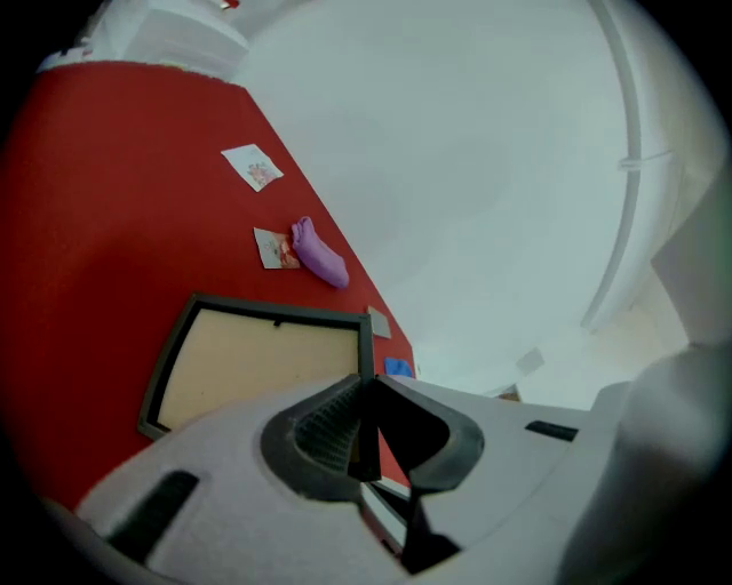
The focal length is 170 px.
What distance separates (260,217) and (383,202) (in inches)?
13.13

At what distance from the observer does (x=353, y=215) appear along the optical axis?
468 mm

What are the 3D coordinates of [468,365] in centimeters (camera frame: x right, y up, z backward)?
(71.6, -51.5, -105.5)

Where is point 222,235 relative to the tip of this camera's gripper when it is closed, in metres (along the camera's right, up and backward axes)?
(-0.169, 0.116, -0.046)

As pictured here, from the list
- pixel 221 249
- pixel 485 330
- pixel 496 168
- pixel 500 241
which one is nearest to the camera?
pixel 221 249

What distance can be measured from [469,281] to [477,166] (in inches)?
15.84

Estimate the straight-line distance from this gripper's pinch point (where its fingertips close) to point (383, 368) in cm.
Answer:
37.4

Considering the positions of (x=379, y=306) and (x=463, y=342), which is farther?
(x=463, y=342)

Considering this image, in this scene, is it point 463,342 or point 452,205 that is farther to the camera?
point 463,342

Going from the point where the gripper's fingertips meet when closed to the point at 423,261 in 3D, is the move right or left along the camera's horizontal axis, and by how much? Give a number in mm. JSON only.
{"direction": "right", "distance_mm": 185}

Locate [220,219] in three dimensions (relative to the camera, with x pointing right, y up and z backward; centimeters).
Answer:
(-16.9, 8.4, -15.6)

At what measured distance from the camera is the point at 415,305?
0.689 m

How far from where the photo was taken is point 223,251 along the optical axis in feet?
0.506

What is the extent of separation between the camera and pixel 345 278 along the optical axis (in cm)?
35.0

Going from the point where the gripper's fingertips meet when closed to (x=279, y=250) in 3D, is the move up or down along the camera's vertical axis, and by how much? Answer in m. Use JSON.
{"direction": "up", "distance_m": 0.114}

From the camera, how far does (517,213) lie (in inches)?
16.77

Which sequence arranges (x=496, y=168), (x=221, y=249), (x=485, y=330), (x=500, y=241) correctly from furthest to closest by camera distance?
(x=485, y=330) > (x=500, y=241) > (x=496, y=168) > (x=221, y=249)

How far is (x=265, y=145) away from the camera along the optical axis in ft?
0.882

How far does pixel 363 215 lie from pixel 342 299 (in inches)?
10.24

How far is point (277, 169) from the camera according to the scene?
0.273 m

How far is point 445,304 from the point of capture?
685mm

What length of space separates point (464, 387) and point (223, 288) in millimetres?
1661

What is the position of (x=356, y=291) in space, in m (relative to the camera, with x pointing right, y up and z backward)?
(-0.026, 0.000, -0.450)

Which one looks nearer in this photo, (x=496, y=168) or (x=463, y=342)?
(x=496, y=168)

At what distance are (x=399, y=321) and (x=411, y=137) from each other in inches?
26.08

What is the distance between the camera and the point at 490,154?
0.334 m

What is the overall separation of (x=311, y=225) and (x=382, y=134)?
30.2 centimetres
